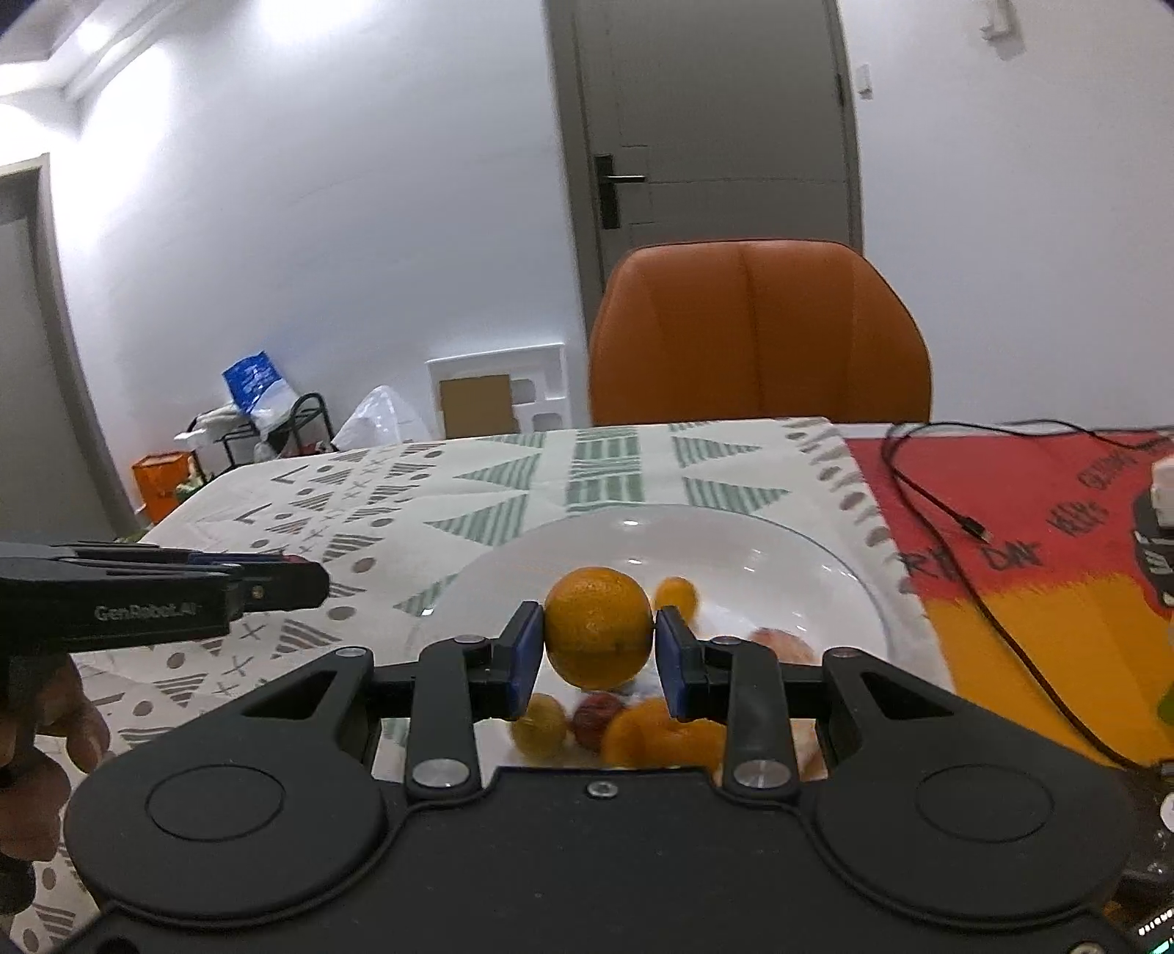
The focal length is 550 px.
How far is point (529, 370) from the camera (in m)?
1.724
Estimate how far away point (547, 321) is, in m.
1.671
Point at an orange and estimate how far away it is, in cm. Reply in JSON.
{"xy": [599, 637], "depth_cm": 13.4}
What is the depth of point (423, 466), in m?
0.496
